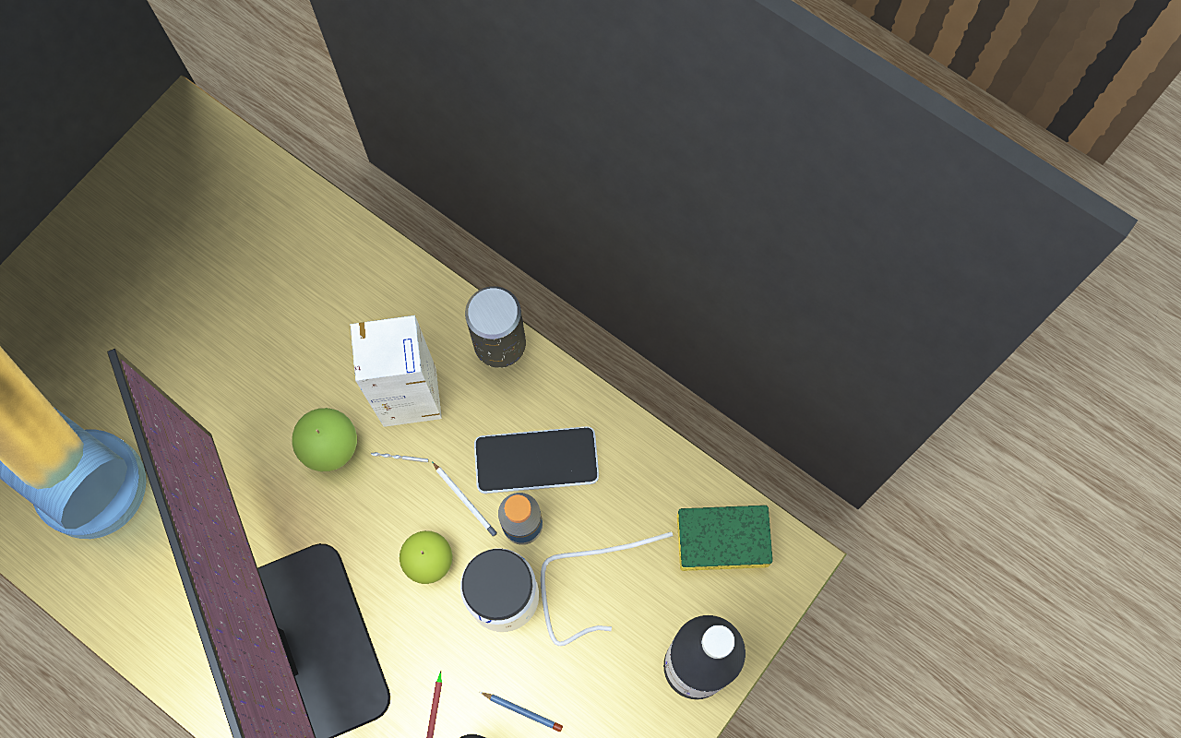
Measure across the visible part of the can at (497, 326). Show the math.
Real size ≈ 6.3 cm
Opposite edges: (470, 333), (522, 320)
Size in the image = √((522 − 470)² + (333 − 320)²) = 54 px
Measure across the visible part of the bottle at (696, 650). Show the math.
Real size ≈ 7.2 cm
Opposite edges: (678, 632), (729, 683)
Size in the image = √((729 − 678)² + (683 − 632)²) = 72 px
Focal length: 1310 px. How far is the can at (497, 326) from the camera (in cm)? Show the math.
Distance from the camera = focal length × real size ÷ size in the image = 1310 × 6.3 ÷ 54 = 152.8 cm
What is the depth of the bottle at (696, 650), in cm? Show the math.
Distance from the camera = focal length × real size ÷ size in the image = 1310 × 7.2 ÷ 72 = 131.0 cm
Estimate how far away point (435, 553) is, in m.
1.521
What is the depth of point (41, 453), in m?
1.371
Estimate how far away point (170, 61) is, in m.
1.732
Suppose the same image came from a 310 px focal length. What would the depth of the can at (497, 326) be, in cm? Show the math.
Distance from the camera = focal length × real size ÷ size in the image = 310 × 6.3 ÷ 54 = 36.2 cm
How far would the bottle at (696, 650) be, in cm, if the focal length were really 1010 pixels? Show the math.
Distance from the camera = focal length × real size ÷ size in the image = 1010 × 7.2 ÷ 72 = 101.0 cm
